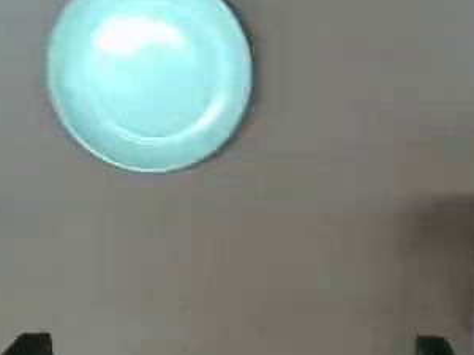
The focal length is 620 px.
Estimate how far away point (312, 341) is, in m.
0.656
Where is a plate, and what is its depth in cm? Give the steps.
Pixel: (149, 62)
Edges: (48, 69), (252, 69)
Size in the image = 252 − 48 = 204 px
Actual size ≈ 20.2 cm
Depth = focal length × actual size / size in the image = 620 × 20.2 / 204 = 61.4 cm
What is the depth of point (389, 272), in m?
0.643
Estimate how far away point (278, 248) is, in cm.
64.3
